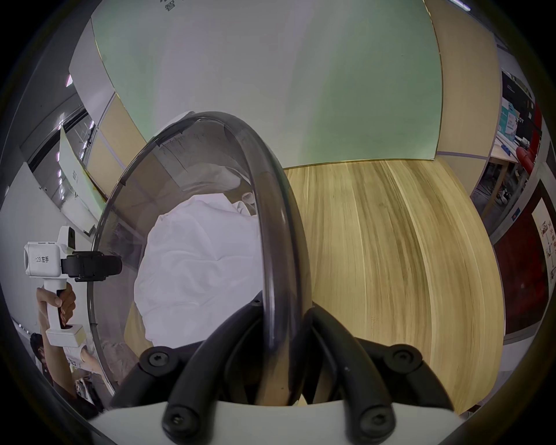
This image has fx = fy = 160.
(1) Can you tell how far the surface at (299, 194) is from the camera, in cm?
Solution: 48.4cm.
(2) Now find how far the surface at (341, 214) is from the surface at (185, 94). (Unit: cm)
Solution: 63.0cm.
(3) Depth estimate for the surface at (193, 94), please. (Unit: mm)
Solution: 390mm.
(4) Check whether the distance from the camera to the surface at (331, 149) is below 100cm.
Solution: Yes.
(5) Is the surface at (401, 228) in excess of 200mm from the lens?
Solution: Yes.
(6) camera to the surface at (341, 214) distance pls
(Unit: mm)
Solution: 396mm.
